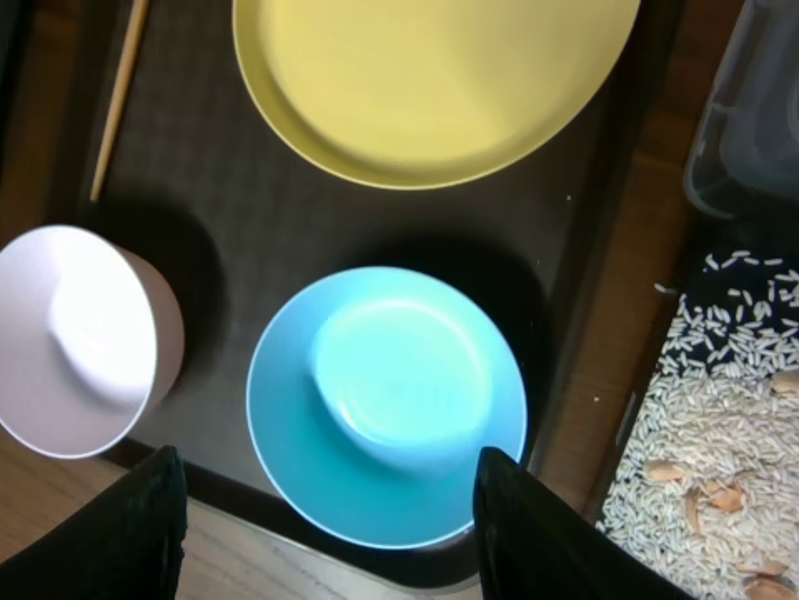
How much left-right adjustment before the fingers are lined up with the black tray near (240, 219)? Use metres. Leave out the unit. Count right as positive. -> -0.046
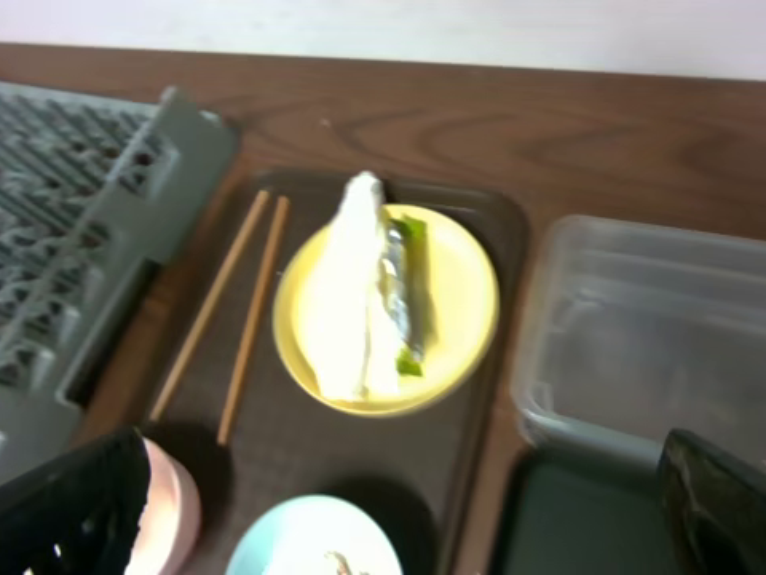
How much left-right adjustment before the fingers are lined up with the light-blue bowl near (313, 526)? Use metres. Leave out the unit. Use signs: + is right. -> -0.058
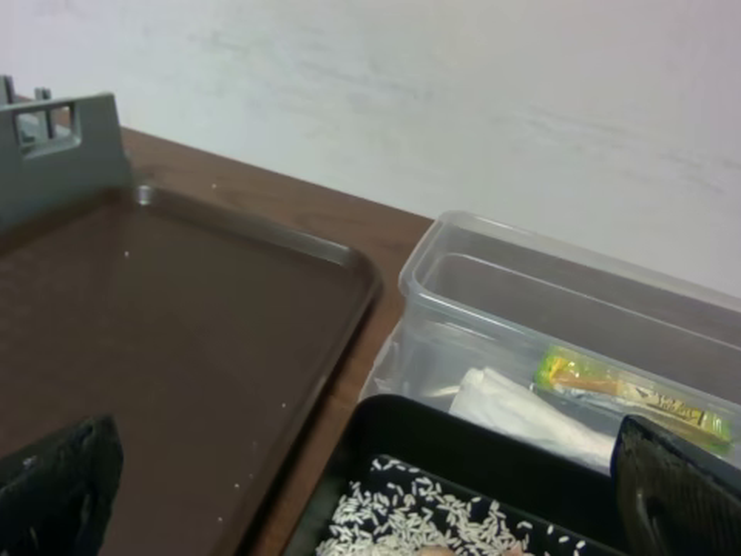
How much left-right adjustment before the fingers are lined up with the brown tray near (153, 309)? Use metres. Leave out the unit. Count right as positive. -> -0.156
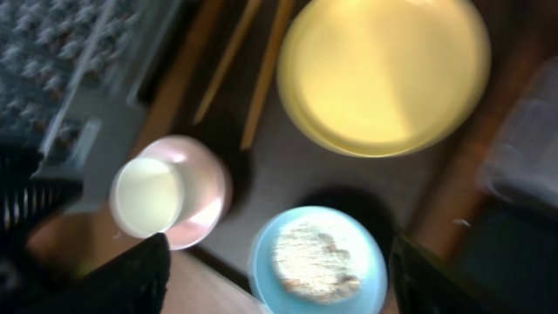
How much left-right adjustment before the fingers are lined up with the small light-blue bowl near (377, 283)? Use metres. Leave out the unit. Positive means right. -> 0.089
